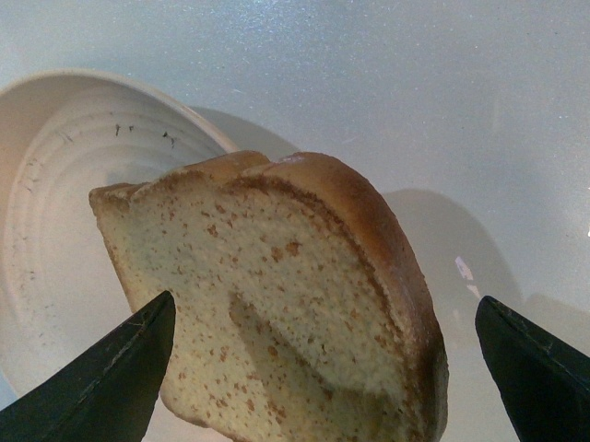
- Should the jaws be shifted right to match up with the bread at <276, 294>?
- No
